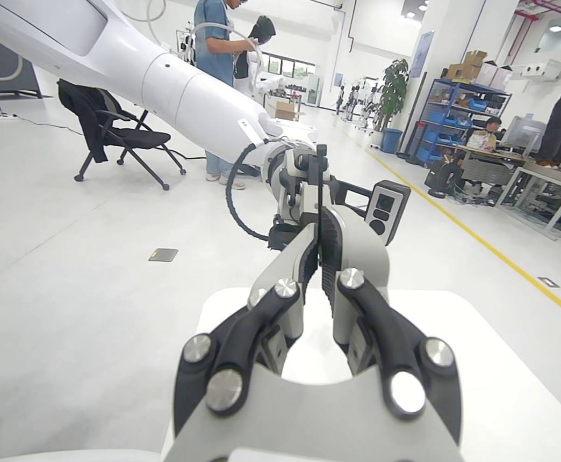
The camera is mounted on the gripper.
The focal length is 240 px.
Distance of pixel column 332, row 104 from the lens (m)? Approximately 6.49 m.
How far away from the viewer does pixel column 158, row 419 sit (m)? I'd say 0.90 m.
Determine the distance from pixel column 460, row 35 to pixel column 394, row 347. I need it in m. roughly 5.40 m
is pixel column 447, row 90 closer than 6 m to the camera Yes.
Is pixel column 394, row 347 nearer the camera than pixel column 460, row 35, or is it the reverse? Pixel column 394, row 347 sits closer.
